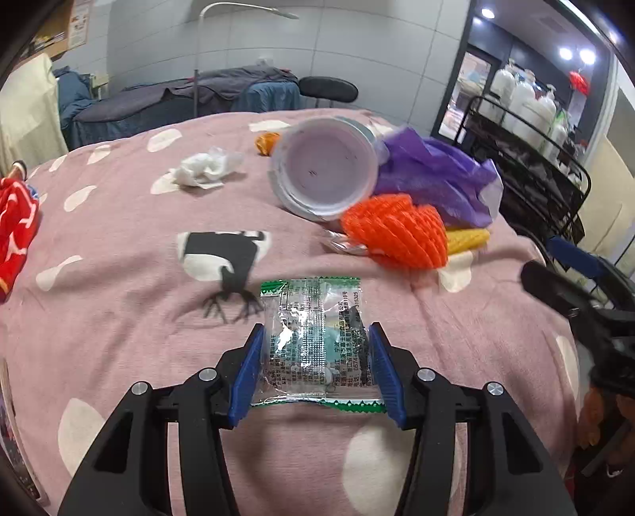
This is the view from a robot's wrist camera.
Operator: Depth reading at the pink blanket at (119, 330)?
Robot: 12 centimetres
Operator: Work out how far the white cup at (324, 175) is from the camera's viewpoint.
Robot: 21 centimetres
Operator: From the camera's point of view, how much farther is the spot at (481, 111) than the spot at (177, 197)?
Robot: 32 centimetres
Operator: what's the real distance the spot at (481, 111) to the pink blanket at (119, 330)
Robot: 96 centimetres
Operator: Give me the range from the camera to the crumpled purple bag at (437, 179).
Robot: 21 centimetres
